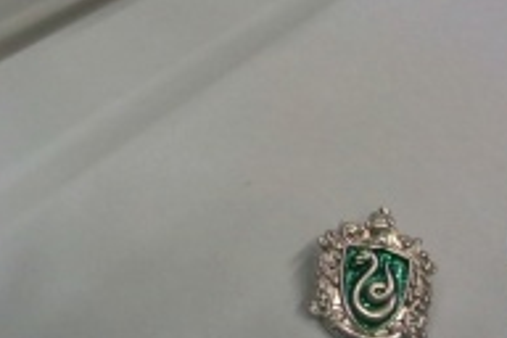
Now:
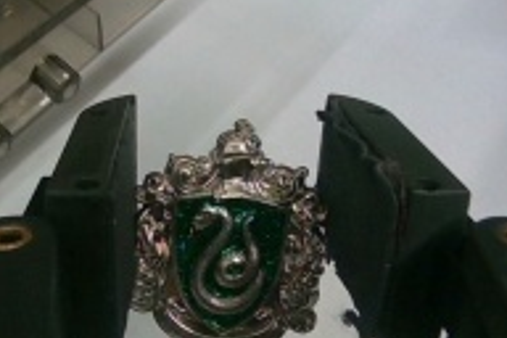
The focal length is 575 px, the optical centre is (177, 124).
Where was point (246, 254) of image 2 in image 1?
moved
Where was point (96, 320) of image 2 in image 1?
on the gripper
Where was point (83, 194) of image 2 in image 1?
on the gripper
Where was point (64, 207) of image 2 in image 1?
on the gripper
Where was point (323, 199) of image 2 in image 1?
on the gripper
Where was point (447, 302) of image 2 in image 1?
on the gripper
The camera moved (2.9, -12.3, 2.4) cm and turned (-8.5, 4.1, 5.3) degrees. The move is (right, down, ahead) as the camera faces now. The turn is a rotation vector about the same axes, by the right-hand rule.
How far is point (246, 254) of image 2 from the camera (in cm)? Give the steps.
Same point in image 1: it moved, so can't triangulate
Depth by eye ≈ 8.2 cm
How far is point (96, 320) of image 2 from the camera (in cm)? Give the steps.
Same point in image 1: it moves with the camera, so can't triangulate
Depth by eye ≈ 7.3 cm
